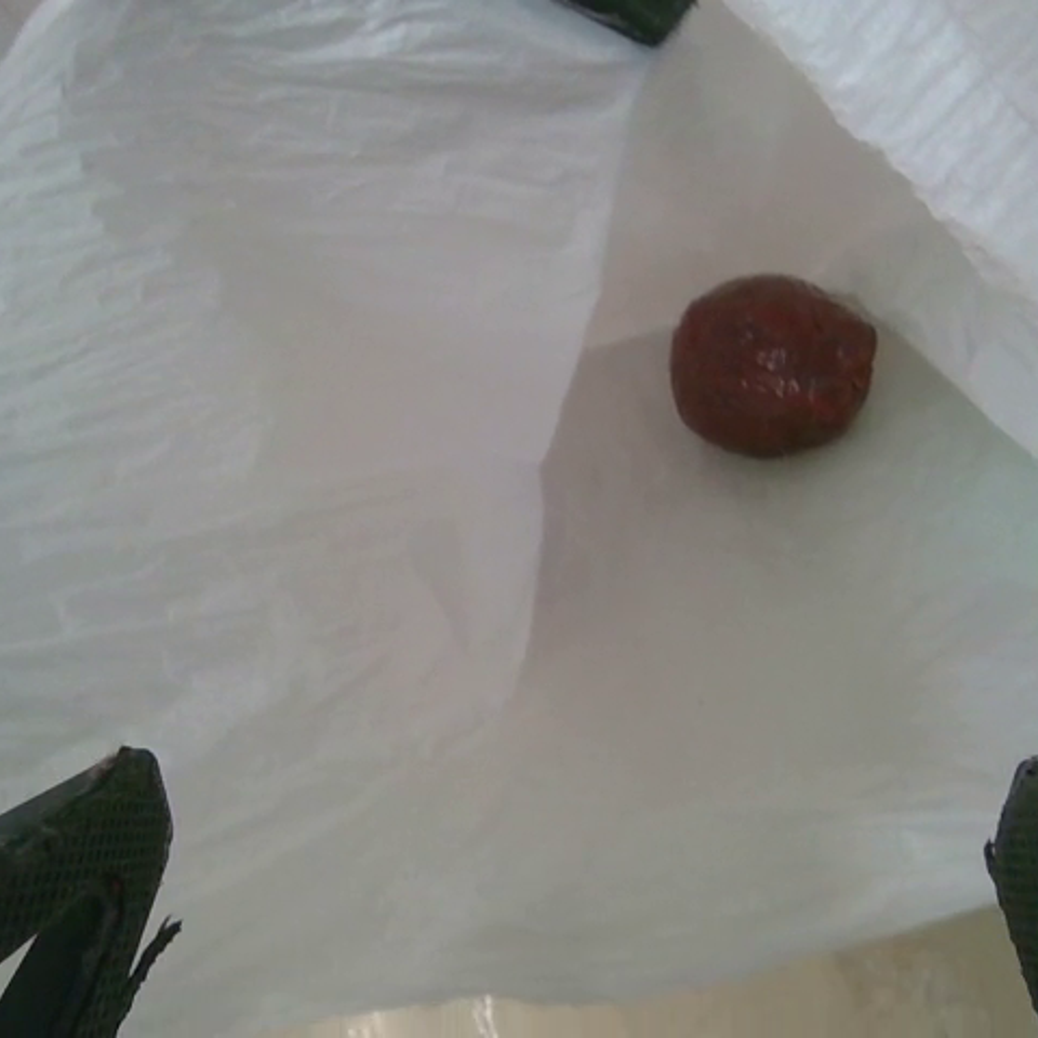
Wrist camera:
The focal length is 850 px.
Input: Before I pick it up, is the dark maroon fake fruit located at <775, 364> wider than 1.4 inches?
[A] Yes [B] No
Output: [A] Yes
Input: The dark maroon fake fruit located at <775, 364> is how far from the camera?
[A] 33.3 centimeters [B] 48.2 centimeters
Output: [A] 33.3 centimeters
